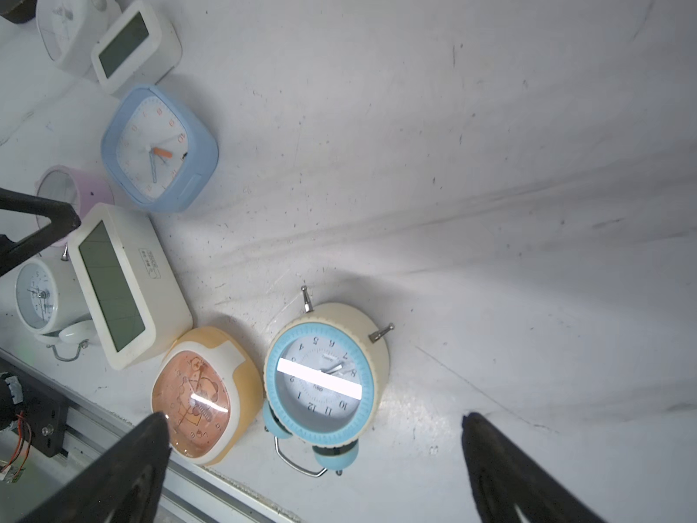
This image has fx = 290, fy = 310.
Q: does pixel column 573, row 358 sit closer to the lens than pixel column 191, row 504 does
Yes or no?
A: yes
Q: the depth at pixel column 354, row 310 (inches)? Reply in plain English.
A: Close to 9.2 inches.
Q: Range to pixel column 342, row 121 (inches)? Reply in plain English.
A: Approximately 9.8 inches.
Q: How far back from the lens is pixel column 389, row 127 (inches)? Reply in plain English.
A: About 9.4 inches.
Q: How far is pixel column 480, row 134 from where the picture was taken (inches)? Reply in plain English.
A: Approximately 8.8 inches.
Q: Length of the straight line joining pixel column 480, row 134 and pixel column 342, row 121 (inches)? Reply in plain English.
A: It's about 4.2 inches.
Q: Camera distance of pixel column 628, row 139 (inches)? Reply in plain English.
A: Roughly 8.1 inches.
